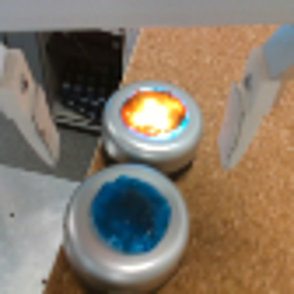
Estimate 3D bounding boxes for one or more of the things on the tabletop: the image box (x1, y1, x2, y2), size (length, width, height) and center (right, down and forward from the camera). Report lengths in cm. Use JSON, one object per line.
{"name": "silver round button light", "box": [102, 80, 203, 172], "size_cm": [6.6, 6.4, 4.0], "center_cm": [0.3, -1.0, 25.7]}

